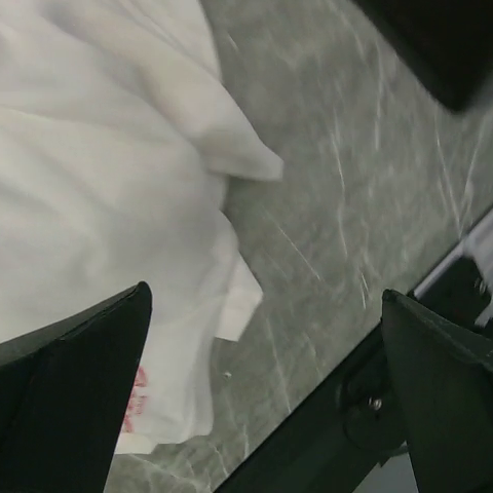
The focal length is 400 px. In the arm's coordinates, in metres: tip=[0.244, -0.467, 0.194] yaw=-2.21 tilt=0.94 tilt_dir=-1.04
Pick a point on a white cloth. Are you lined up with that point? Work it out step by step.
White cloth: at (101, 133)
Where the gripper would land if lowered vertically: (182, 267)
Error right in the image ≈ -0.048 m
Error up in the image ≈ 0.079 m
Image right, in the arm's axes = (cos(yaw), sin(yaw)) = (cos(-2.21), sin(-2.21)) = (-0.597, -0.803)
Image up, in the arm's axes = (-sin(yaw), cos(yaw)) = (0.803, -0.597)
Move = error right × image right + error up × image up = -0.048 × (-0.597, -0.803) + 0.079 × (0.803, -0.597) = (0.092, -0.009) m
Target = tip + move = (0.244, -0.467) + (0.092, -0.009) = (0.336, -0.476) m
Length of the move = √(0.092² + (-0.009)²) = 0.092 m
Lined up (within 0.02 m)? 0.092 ≥ 0.02, so no
